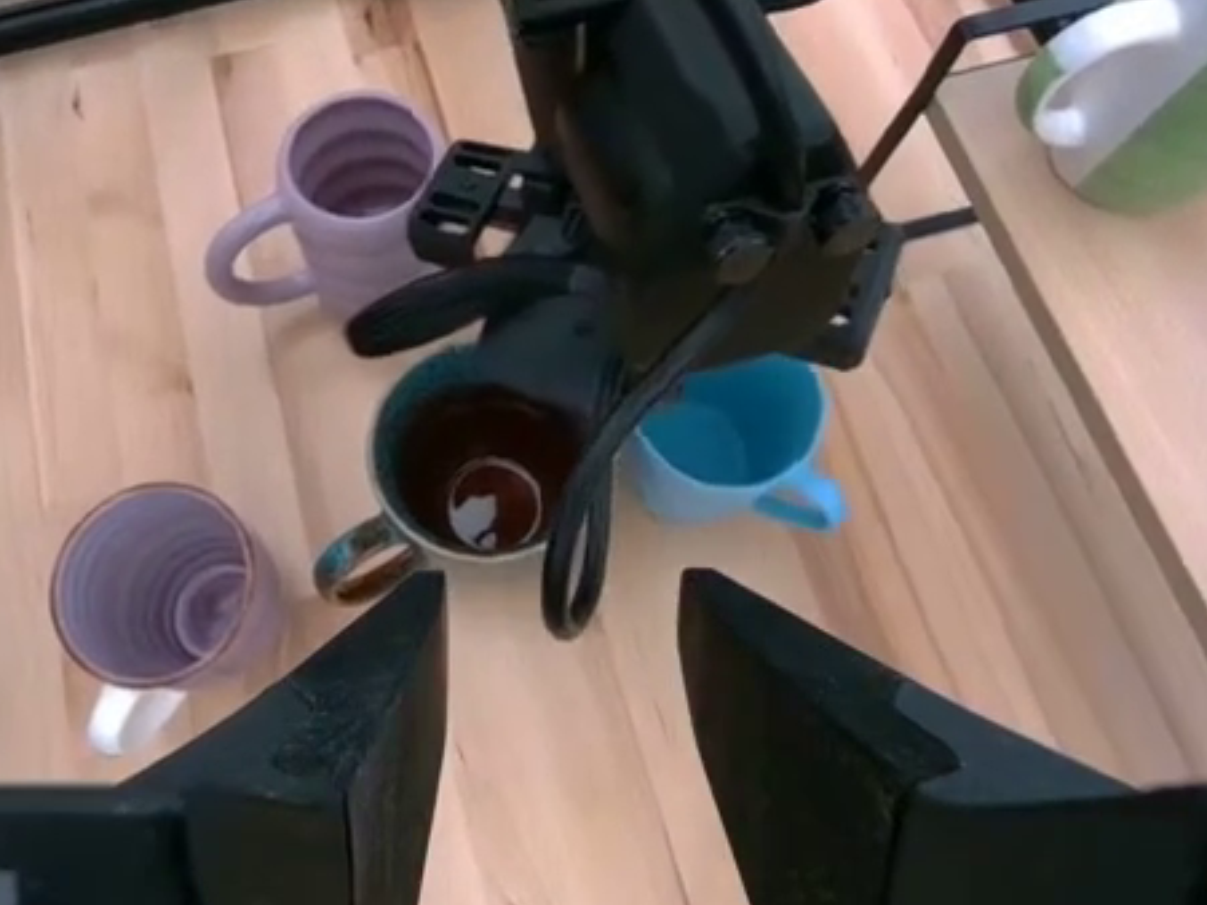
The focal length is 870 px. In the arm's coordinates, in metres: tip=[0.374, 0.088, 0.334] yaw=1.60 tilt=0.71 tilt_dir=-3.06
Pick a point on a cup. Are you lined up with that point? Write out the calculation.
Cup: at (365, 148)
Where the gripper would land if lowered straight down: (547, 725)
Error right in the picture ≈ -0.088 m
Error up in the picture ≈ 0.283 m
Picture right, in the arm's axes = (cos(yaw), sin(yaw)) = (cos(1.60), sin(1.60)) = (-0.029, 1.000)
Picture up, in the arm's axes = (-sin(yaw), cos(yaw)) = (-1.000, -0.029)
Move = error right * picture right + error up * picture up = -0.088 * (-0.029, 1.000) + 0.283 * (-1.000, -0.029) = (-0.280, -0.096) m
Goal = tip + move = (0.374, 0.088) + (-0.280, -0.096) = (0.094, -0.008) m
Distance to move = sqrt((-0.280)^2 + (-0.096)^2) = 0.296 m
Lined up (within 0.02 m)? 0.296 >= 0.02, so no
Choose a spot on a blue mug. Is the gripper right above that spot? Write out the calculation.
Blue mug: at (726, 445)
Where the gripper would land if lowered straight down: (547, 725)
Error right in the picture ≈ 0.101 m
Error up in the picture ≈ 0.145 m
Picture right, in the arm's axes = (cos(yaw), sin(yaw)) = (cos(1.60), sin(1.60)) = (-0.029, 1.000)
Picture up, in the arm's axes = (-sin(yaw), cos(yaw)) = (-1.000, -0.029)
Move = error right * picture right + error up * picture up = 0.101 * (-0.029, 1.000) + 0.145 * (-1.000, -0.029) = (-0.148, 0.097) m
Goal = tip + move = (0.374, 0.088) + (-0.148, 0.097) = (0.226, 0.185) m
Distance to move = sqrt((-0.148)^2 + 0.097^2) = 0.177 m
Lined up (within 0.02 m)? 0.177 >= 0.02, so no
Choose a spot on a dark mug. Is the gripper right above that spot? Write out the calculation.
Dark mug: at (472, 445)
Where the gripper would land if lowered straight down: (547, 725)
Error right in the picture ≈ -0.035 m
Error up in the picture ≈ 0.137 m
Picture right, in the arm's axes = (cos(yaw), sin(yaw)) = (cos(1.60), sin(1.60)) = (-0.029, 1.000)
Picture up, in the arm's axes = (-sin(yaw), cos(yaw)) = (-1.000, -0.029)
Move = error right * picture right + error up * picture up = -0.035 * (-0.029, 1.000) + 0.137 * (-1.000, -0.029) = (-0.136, -0.039) m
Goal = tip + move = (0.374, 0.088) + (-0.136, -0.039) = (0.238, 0.049) m
Distance to move = sqrt((-0.136)^2 + (-0.039)^2) = 0.141 m
Lined up (within 0.02 m)? 0.141 >= 0.02, so no
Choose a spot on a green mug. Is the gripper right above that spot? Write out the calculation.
Green mug: at (1189, 84)
Where the gripper would land if lowered straight down: (547, 725)
Error right in the picture ≈ 0.217 m
Error up in the picture ≈ 0.193 m
Picture right, in the arm's axes = (cos(yaw), sin(yaw)) = (cos(1.60), sin(1.60)) = (-0.029, 1.000)
Picture up, in the arm's axes = (-sin(yaw), cos(yaw)) = (-1.000, -0.029)
Move = error right * picture right + error up * picture up = 0.217 * (-0.029, 1.000) + 0.193 * (-1.000, -0.029) = (-0.199, 0.211) m
Goal = tip + move = (0.374, 0.088) + (-0.199, 0.211) = (0.175, 0.299) m
Distance to move = sqrt((-0.199)^2 + 0.211^2) = 0.290 m
Lined up (within 0.02 m)? 0.290 >= 0.02, so no
